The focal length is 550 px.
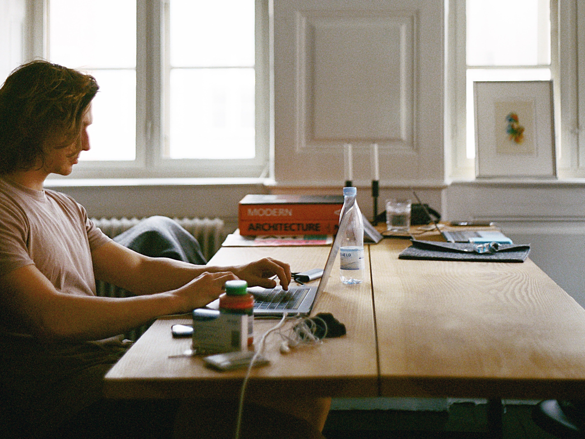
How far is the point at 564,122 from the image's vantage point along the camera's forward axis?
105 inches

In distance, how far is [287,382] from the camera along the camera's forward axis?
0.76 metres

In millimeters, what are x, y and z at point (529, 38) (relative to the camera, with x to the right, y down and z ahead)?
(1153, -881, 2709)

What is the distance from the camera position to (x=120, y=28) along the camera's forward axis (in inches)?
111

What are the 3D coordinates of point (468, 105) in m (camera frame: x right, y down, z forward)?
(0.87, -0.56, 2.74)

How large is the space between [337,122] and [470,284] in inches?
52.2

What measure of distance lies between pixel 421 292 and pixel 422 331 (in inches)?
11.3

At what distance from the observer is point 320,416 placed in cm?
127

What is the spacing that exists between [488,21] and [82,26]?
80.2 inches

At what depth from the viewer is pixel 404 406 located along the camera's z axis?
2.38 m

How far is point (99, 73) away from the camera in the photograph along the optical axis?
112 inches

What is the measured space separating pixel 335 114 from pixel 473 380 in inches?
73.2

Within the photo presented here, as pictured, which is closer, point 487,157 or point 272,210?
point 272,210

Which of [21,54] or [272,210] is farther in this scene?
[21,54]

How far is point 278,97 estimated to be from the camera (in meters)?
2.48

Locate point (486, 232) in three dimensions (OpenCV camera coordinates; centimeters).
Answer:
(72, 5, 205)

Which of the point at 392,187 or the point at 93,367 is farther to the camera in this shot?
the point at 392,187

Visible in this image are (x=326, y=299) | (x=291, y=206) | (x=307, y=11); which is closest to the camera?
(x=326, y=299)

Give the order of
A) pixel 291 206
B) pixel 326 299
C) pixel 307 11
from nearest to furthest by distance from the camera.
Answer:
pixel 326 299
pixel 291 206
pixel 307 11

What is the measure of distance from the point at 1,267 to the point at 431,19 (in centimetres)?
207

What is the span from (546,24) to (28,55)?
2.59 metres

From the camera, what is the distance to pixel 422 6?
2.45 metres

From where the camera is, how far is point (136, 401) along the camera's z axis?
3.83 ft
